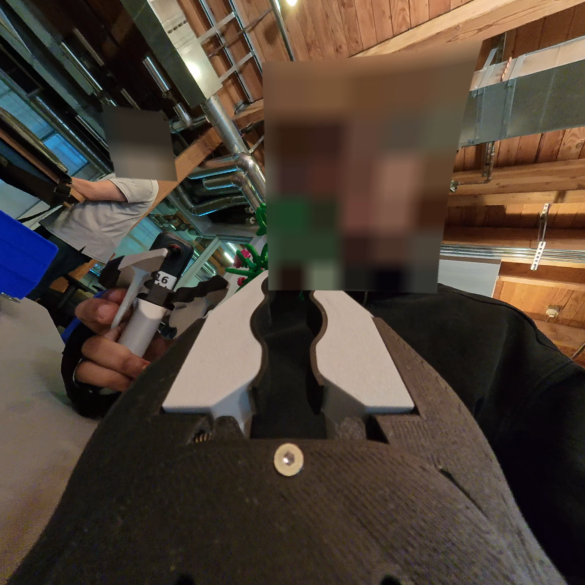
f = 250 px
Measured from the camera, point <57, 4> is 2.95 m away.
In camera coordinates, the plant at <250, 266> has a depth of 0.16 m.
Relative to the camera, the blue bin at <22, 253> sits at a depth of 0.30 m.
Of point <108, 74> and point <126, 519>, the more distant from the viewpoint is point <108, 74>.
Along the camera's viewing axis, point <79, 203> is 1.46 m out.
